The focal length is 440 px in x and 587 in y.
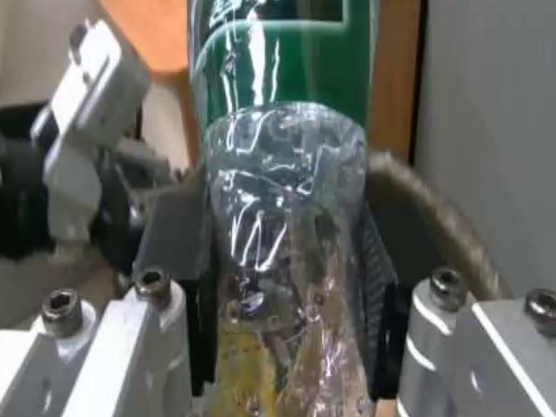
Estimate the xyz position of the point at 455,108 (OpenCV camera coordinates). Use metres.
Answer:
(0.191, -0.082, 0.498)

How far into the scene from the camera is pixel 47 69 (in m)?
0.695

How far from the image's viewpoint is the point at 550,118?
1.325ft

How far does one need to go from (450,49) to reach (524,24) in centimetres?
8.7

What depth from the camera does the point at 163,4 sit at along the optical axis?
1.691ft

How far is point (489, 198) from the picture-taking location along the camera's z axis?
495mm

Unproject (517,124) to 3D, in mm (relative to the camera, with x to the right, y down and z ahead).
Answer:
(224, -60, 435)

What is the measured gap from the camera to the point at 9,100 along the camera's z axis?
2.183 ft

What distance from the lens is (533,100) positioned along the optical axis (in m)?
0.413

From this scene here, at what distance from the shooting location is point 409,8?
50.7cm

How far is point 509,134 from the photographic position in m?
0.448

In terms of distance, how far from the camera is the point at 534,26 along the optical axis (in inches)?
15.33

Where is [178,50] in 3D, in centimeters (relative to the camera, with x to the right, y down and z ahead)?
(-9.6, -11.5, 42.1)

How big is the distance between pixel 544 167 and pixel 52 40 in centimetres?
68.3
